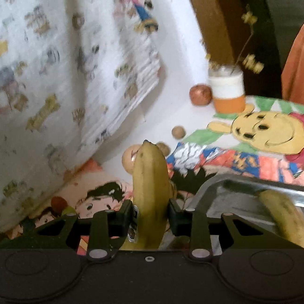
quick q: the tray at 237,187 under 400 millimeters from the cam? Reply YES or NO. YES
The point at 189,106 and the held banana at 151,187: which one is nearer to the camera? The held banana at 151,187 is nearer the lens.
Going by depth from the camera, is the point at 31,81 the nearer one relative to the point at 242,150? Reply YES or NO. YES
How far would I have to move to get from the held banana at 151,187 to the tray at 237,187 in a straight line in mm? Around 141 millimeters.
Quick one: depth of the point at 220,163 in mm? 252 millimeters, roughly.
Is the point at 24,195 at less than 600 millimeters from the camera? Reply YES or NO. YES
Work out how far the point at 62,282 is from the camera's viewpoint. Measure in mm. Somewhere near 36 millimeters.
